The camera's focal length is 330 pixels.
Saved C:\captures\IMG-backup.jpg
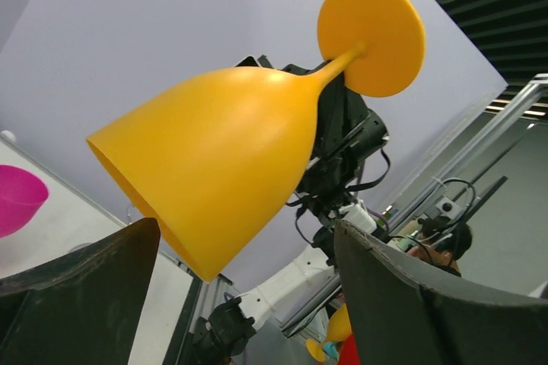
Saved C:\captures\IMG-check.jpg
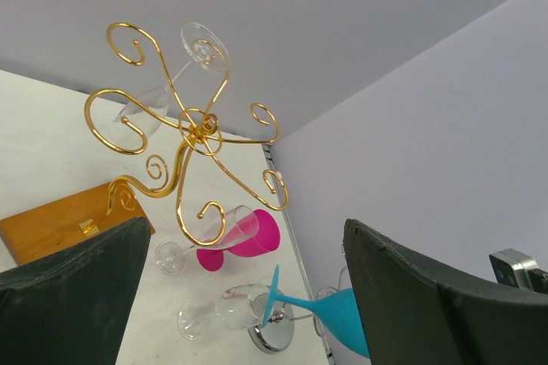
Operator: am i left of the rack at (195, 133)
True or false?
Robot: False
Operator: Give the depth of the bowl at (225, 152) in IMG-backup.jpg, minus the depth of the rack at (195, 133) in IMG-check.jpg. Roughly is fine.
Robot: -0.23 m
